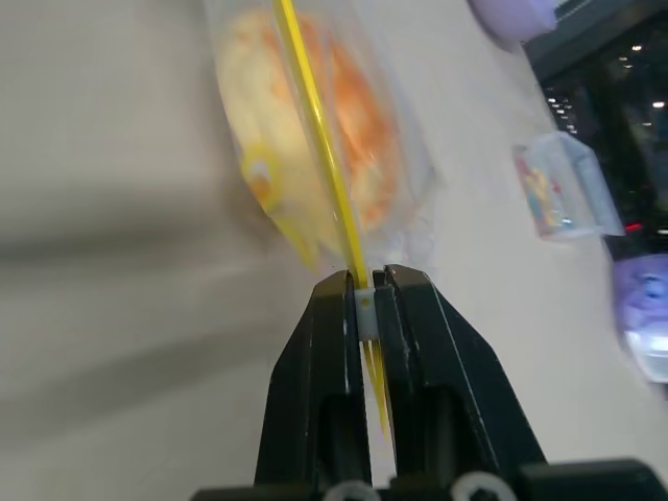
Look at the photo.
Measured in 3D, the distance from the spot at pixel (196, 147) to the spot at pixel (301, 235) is 6cm.
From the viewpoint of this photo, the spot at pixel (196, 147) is 15cm away.
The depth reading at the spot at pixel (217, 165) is 16cm.
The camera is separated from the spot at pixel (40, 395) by 10cm.
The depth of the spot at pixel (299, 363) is 7cm.
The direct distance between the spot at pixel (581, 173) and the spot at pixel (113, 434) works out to 48cm.
